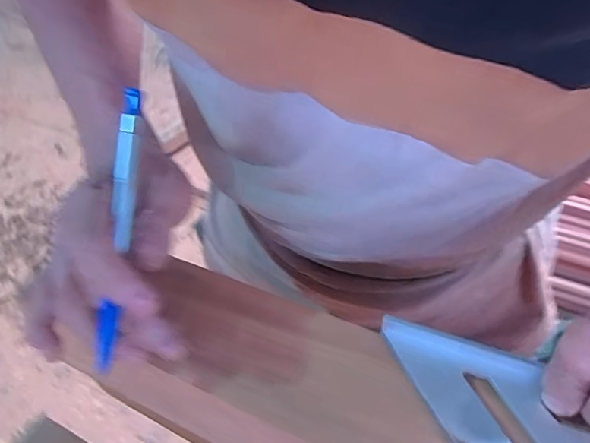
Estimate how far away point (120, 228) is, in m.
0.237
